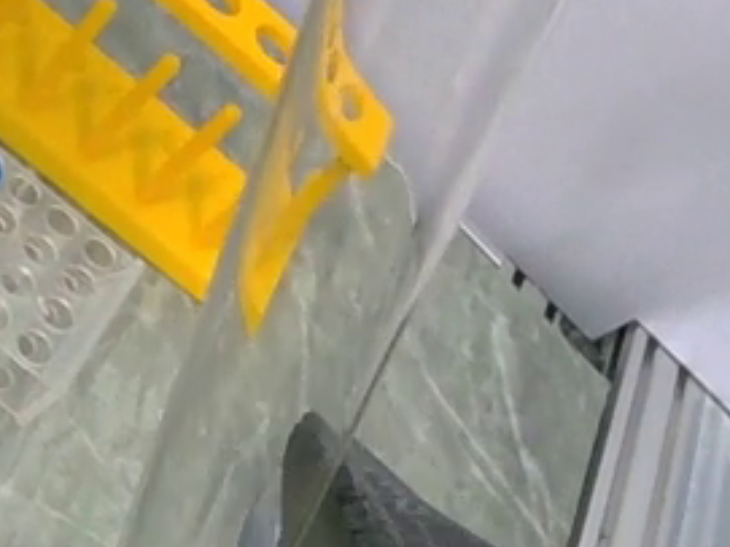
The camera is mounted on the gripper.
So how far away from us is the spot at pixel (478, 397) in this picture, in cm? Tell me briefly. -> It's roughly 62.4 cm from the lens.
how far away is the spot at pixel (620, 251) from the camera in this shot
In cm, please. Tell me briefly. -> The spot at pixel (620, 251) sits about 74.5 cm away.
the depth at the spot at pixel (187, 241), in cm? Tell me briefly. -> Around 51.2 cm.
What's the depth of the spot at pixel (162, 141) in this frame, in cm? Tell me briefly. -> It's 53.0 cm away.
